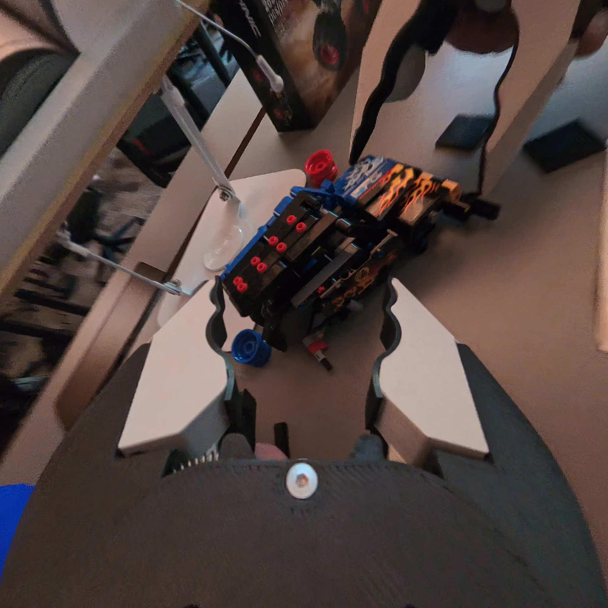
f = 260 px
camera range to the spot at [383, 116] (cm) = 27.2
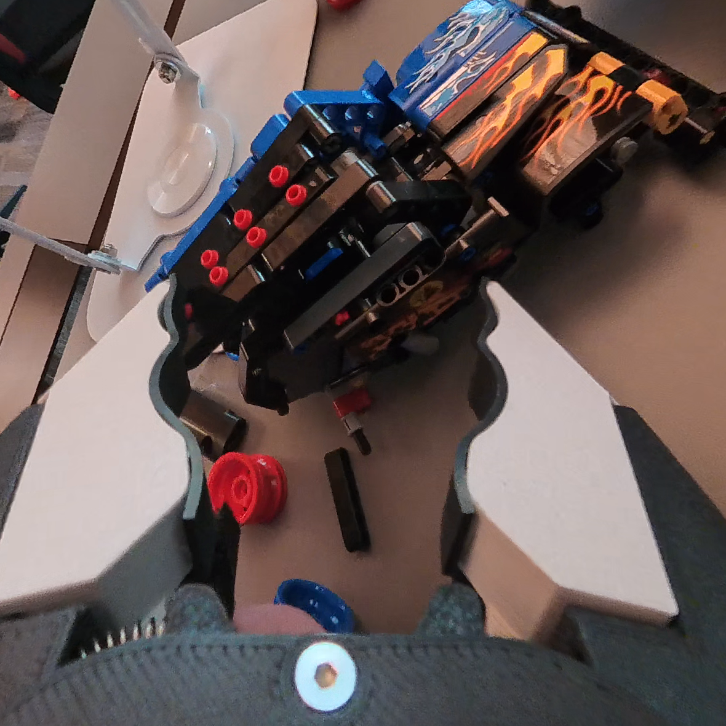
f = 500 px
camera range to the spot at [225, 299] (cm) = 14.4
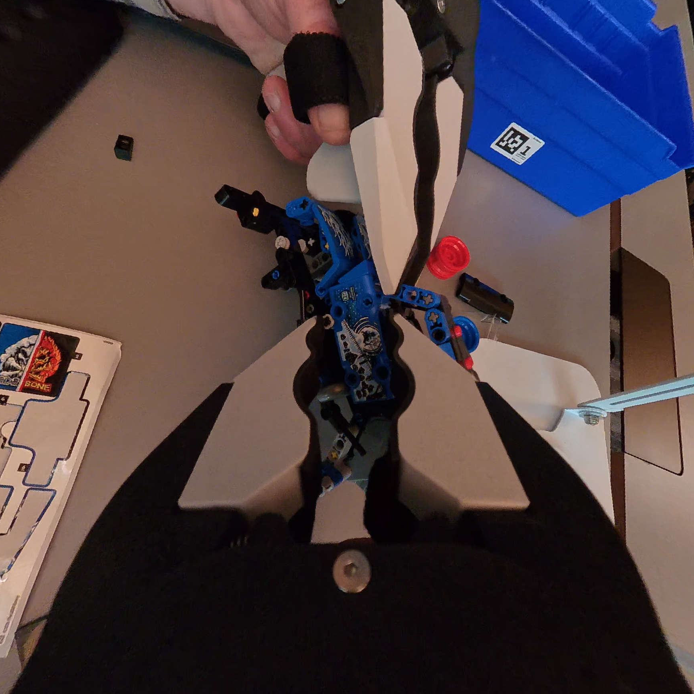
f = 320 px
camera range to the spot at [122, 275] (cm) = 19.5
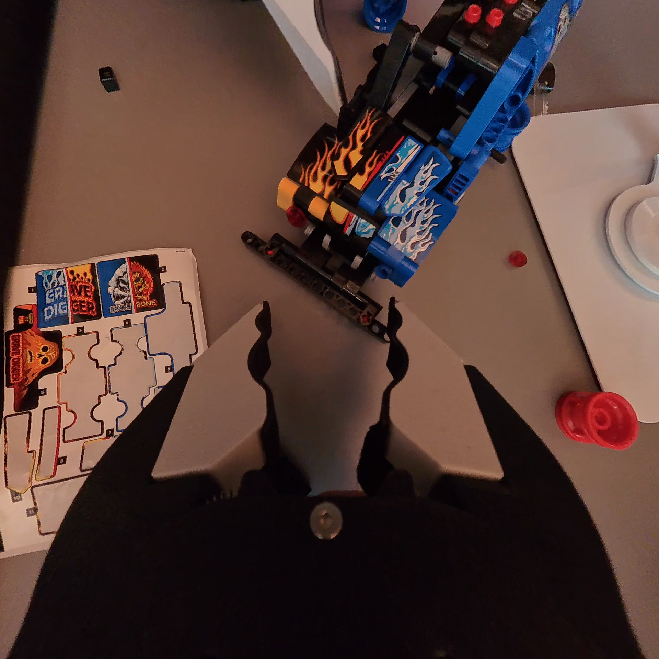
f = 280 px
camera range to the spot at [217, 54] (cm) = 19.3
